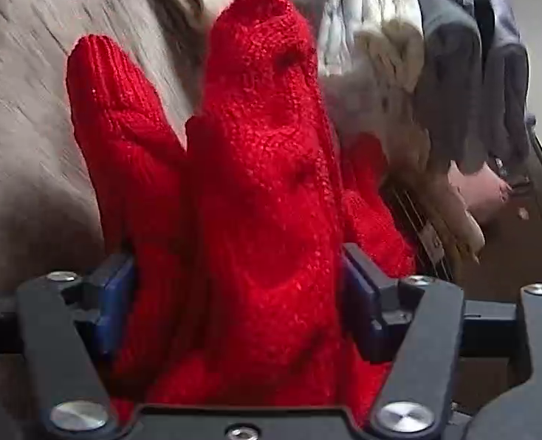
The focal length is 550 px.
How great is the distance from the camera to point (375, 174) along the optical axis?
0.57 m

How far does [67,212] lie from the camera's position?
0.751 ft

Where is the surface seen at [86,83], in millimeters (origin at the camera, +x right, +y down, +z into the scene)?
(-55, -40, 153)

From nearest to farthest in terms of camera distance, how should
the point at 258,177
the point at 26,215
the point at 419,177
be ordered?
1. the point at 258,177
2. the point at 26,215
3. the point at 419,177

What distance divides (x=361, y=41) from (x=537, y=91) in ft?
3.79

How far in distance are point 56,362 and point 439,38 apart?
20.44 inches

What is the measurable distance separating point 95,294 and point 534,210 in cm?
129.9

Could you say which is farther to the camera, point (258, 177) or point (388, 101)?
point (388, 101)

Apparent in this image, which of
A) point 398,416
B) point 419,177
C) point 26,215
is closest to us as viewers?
point 398,416

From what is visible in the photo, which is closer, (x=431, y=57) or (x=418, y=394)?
(x=418, y=394)

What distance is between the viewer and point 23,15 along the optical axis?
8.48 inches

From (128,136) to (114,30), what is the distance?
0.641 feet

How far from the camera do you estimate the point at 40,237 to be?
0.21 m

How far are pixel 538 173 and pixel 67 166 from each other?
51.17 inches

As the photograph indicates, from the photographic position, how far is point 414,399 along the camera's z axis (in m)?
0.07

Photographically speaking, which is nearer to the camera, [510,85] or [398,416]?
[398,416]

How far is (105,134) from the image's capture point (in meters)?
0.15

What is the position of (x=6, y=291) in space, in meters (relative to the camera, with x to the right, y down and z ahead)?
(-0.093, 0.028, 0.179)

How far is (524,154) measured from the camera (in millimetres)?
639

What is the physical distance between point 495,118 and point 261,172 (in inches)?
21.29

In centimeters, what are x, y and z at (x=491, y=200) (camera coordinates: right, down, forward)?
(48.0, -3.0, 113.6)

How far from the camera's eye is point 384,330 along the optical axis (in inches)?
4.27

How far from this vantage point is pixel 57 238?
21.7cm
